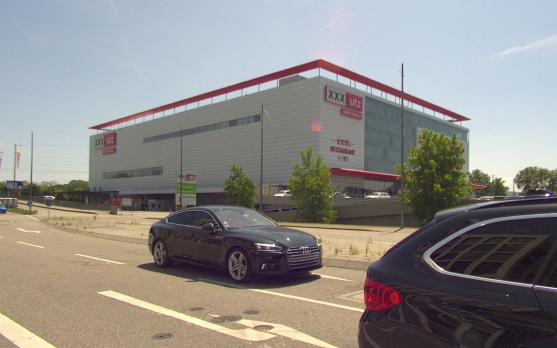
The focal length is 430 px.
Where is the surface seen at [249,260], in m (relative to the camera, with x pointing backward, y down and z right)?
(-7.51, 1.49, -0.51)

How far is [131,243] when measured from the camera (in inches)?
635

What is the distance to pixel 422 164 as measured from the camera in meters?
33.1

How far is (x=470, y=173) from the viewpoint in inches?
1327

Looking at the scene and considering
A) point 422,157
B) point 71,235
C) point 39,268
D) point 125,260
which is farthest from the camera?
point 422,157

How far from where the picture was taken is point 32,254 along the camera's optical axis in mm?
12818

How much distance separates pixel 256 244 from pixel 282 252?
0.47 metres

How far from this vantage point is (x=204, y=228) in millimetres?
8314

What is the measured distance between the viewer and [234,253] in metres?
7.75

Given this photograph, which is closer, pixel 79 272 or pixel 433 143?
pixel 79 272

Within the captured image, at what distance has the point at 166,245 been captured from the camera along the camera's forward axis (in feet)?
32.0

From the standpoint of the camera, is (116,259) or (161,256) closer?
(161,256)

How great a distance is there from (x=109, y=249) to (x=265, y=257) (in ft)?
29.4

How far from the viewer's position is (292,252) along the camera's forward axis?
772cm

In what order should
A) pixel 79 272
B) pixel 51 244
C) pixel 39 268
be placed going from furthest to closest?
pixel 51 244
pixel 39 268
pixel 79 272

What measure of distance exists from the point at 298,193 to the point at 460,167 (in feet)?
52.7

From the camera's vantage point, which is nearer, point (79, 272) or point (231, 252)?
point (231, 252)

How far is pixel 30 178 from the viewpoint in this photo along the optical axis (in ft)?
206

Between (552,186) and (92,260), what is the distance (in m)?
11.1

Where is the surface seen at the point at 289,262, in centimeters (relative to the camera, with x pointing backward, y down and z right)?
(-752, 152, 20)

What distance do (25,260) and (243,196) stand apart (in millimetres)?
40012

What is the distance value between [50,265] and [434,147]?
98.3ft

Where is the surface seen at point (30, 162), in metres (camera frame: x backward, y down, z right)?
(-62.83, -1.47, -35.29)
